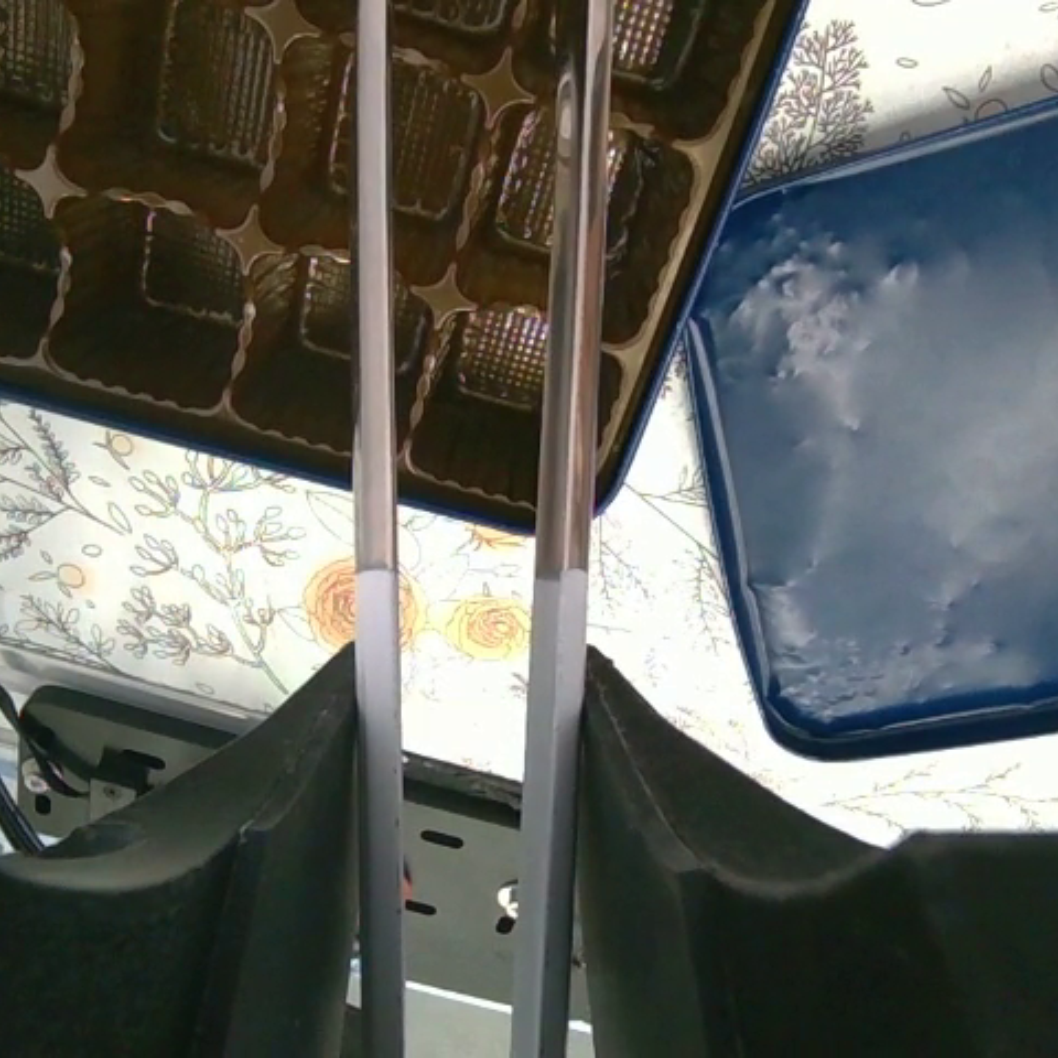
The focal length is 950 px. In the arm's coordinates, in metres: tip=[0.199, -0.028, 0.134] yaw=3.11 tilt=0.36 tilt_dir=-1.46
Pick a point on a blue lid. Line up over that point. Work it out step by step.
Blue lid: pixel (1056, 325)
Where the gripper would land: (503, 404)
Gap right in the image: about 0.140 m
Gap up in the image: about 0.019 m
Image right, in the arm's axes = (cos(yaw), sin(yaw)) = (cos(3.11), sin(3.11)) = (-1.000, 0.032)
Image up, in the arm's axes = (-sin(yaw), cos(yaw)) = (-0.032, -1.000)
Move = gap right * image right + gap up * image up = 0.140 * (-1.000, 0.032) + 0.019 * (-0.032, -1.000) = (-0.141, -0.015) m
Target = tip + move = (0.199, -0.028) + (-0.141, -0.015) = (0.058, -0.043) m
Length of the move = sqrt((-0.141)^2 + (-0.015)^2) = 0.142 m
Already lined up (within 0.02 m)? 0.142 >= 0.02, so no
